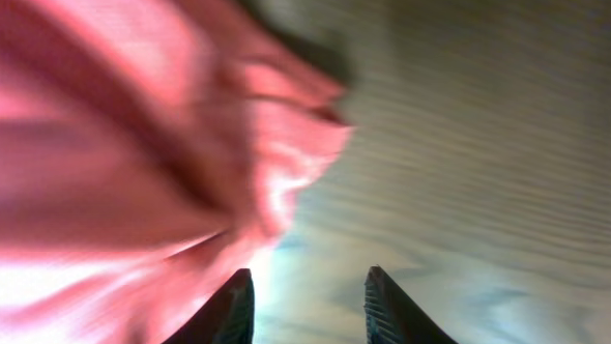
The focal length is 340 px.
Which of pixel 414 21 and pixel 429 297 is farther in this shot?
pixel 429 297

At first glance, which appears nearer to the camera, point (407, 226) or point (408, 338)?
point (408, 338)

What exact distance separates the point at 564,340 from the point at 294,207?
0.775 ft

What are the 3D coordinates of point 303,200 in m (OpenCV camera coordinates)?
(-0.001, 0.016, 0.185)

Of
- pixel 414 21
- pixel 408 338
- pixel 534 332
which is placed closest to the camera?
pixel 408 338

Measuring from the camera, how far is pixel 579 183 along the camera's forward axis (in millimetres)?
194

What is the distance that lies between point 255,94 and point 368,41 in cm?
5.8

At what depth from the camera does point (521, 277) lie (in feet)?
0.723

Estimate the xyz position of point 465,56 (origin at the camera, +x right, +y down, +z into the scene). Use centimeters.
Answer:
(7.7, -5.6, 16.0)

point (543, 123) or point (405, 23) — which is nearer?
point (405, 23)

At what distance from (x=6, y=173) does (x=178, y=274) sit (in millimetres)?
96

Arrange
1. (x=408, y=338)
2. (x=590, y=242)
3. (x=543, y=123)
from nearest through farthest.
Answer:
(x=408, y=338) < (x=543, y=123) < (x=590, y=242)

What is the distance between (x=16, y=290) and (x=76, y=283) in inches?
1.14

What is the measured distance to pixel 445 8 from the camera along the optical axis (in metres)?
0.151

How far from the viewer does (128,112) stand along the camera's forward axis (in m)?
0.159

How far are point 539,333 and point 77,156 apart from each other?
32.0 cm

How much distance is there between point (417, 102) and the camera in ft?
0.551

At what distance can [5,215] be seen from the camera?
0.537 ft

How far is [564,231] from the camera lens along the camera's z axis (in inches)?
8.18

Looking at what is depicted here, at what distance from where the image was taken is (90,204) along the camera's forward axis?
0.169m

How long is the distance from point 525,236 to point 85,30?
0.260m

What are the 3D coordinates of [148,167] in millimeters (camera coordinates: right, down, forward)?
(-79, -2, 169)

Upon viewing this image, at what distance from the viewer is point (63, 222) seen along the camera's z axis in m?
0.169
